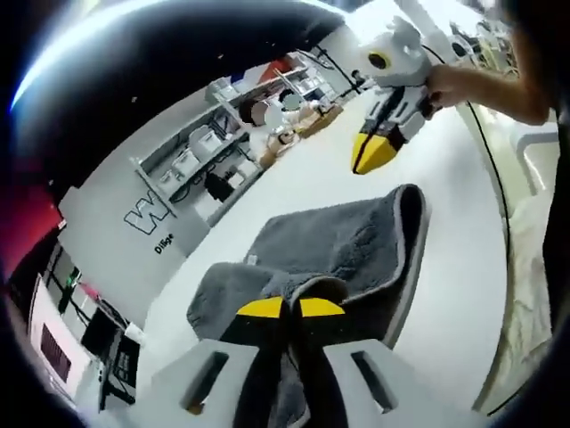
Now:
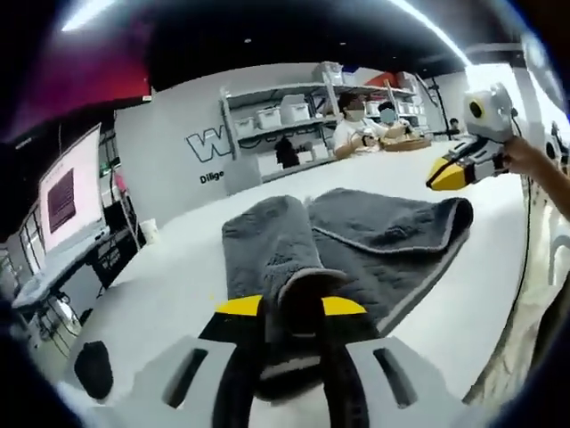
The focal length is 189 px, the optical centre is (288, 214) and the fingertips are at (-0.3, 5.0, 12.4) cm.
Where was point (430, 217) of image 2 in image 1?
[374, 231]
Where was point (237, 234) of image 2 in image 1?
[202, 319]
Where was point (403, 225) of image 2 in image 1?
[348, 257]
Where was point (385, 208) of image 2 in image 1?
[325, 228]
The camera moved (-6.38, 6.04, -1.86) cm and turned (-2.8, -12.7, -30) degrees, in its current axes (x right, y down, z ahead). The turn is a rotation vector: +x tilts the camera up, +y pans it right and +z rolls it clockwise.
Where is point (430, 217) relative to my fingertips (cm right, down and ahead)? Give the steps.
Match in image 1: (374, 231)
Lens distortion: noticeable, but triangulation still works here
With the camera's turn undone = (374, 231) rotated by (2.8, 12.7, 30) degrees = (407, 281)
Disparity in y = 281 - 217 = 64 px
Pixels from centre = 281 - 214 = 67 px
Depth = (focal length * move down - pixels from centre * move ahead) / disparity = (189 * 6.04 - 67 * (-1.86)) / 64 = (1141.56 - (-124.62)) / 64 = 1266.18 / 64 = 19.8 cm
Right of the camera ~ 18.8 cm
Down from the camera ~ 0.4 cm
Offset = (right, down, depth) - fingertips = (18.8, 0.4, 19.8) - (-0.3, 5.0, 12.4) = (19.1, -4.6, 7.4) cm
Between the fingers? no
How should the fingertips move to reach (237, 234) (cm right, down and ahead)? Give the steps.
Match in image 1: (202, 319)
Lens distortion: too large to triangulate
Depth ~ 34.2 cm
Right of the camera ~ -9.5 cm
Down from the camera ~ 3.7 cm
Offset = (right, down, depth) - fingertips = (-9.5, 3.7, 34.2) - (-0.3, 5.0, 12.4) = (-9.2, -1.3, 21.8) cm
Between the fingers? no
